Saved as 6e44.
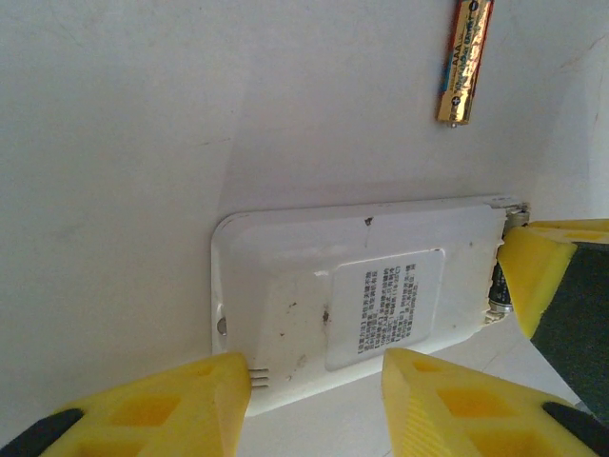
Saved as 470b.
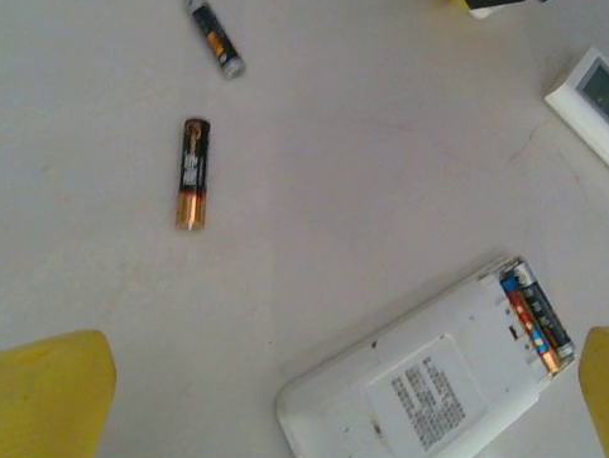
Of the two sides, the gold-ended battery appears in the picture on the left.
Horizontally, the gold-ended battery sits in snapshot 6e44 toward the right.
